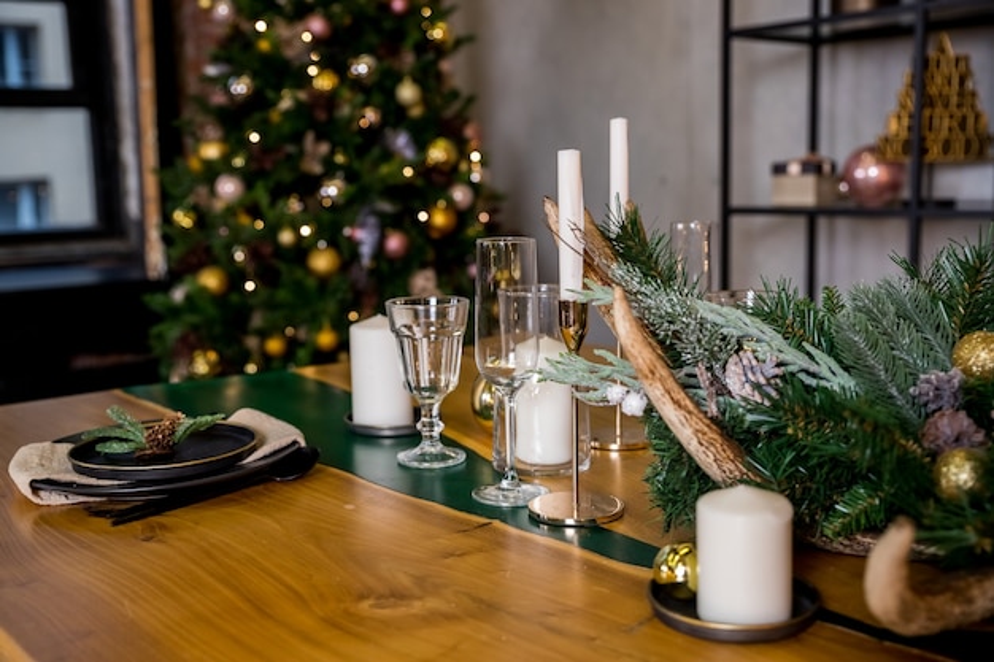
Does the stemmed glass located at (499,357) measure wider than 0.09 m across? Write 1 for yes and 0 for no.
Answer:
0
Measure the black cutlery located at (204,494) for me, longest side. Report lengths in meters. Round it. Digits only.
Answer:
0.2
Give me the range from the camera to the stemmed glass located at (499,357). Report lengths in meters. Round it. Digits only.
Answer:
1.5
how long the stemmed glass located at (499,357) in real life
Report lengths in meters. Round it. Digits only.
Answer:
0.2
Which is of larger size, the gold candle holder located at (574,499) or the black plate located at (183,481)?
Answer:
black plate
